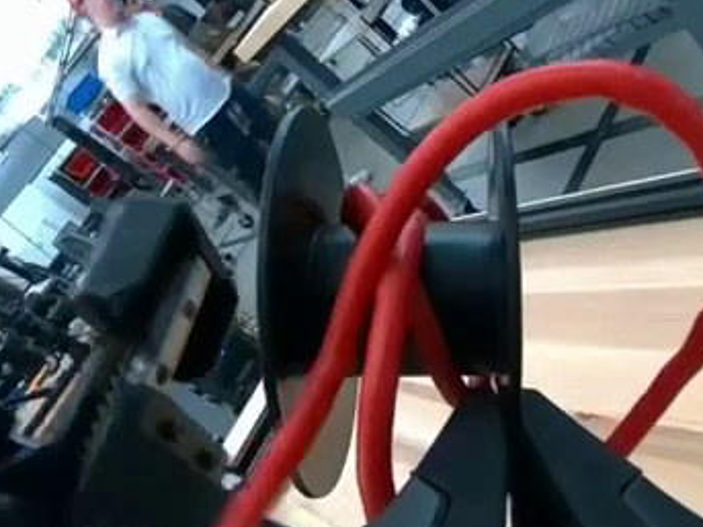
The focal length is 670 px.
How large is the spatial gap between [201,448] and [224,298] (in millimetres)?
57

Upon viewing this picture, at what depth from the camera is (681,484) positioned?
294mm

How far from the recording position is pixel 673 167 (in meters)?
1.674

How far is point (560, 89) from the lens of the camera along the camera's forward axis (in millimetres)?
95

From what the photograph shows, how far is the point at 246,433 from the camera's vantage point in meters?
0.740

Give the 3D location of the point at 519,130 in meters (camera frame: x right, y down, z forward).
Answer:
(0.661, -0.521, 2.557)

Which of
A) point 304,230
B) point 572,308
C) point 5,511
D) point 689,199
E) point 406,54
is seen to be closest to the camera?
point 304,230

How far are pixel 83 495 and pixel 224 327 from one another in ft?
0.266

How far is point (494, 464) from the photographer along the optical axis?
7.3 centimetres

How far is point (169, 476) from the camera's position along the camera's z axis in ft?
0.558

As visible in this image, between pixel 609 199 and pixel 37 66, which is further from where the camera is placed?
pixel 37 66

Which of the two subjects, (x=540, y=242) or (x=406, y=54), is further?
(x=406, y=54)

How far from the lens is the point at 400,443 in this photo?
51.6 cm

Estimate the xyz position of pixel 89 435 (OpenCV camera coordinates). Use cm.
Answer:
(-6.0, 4.1, 16.3)

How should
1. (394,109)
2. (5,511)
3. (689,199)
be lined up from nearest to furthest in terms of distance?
1. (5,511)
2. (689,199)
3. (394,109)

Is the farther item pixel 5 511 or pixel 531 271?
pixel 531 271

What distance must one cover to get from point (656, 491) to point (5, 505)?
14.0cm

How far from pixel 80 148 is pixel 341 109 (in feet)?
10.532

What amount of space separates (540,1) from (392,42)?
66.0 cm

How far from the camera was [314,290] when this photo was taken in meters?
0.119

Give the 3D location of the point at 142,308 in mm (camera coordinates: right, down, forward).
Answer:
(-52, 12, 177)

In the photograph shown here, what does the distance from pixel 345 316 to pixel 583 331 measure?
0.352 m

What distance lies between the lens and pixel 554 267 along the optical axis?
486 mm
